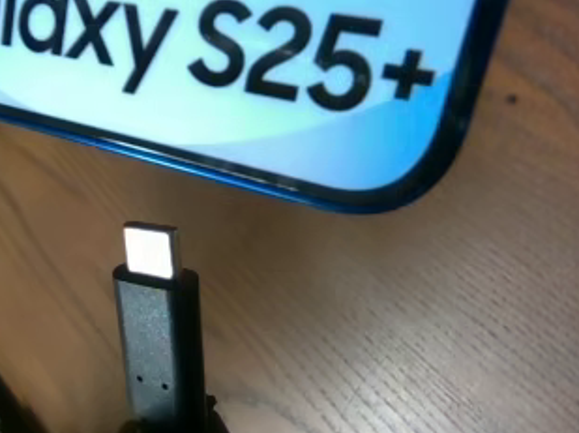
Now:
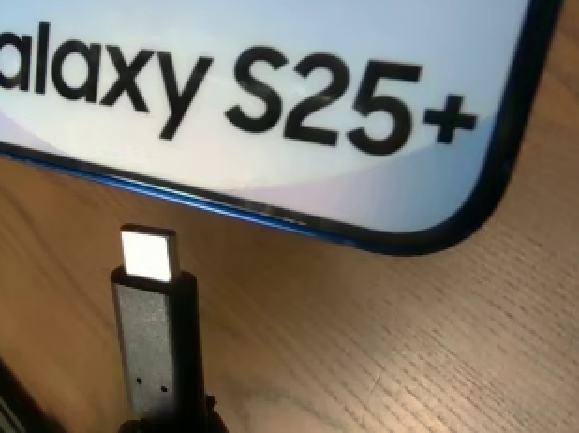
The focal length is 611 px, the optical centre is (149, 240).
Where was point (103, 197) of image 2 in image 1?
[91, 187]
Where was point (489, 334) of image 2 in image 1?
[471, 351]
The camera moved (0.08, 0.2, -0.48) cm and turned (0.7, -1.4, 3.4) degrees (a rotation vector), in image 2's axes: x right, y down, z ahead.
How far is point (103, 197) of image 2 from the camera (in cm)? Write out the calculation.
Same point in image 1: (91, 187)
Lens distortion: small
Without the rotation = (91, 187) rotated by (-0.7, 1.4, -3.4) degrees = (103, 198)
Parallax in y = 198 - 197 = 1 px, too small to triangulate
Depth by eye ≈ 43.7 cm
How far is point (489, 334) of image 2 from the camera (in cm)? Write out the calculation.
Same point in image 1: (471, 351)
Lens distortion: small
Without the rotation = (471, 351) rotated by (-0.7, 1.4, -3.4) degrees = (497, 340)
Parallax in x = 497 - 489 = 8 px, too small to triangulate
Depth by eye ≈ 27.3 cm
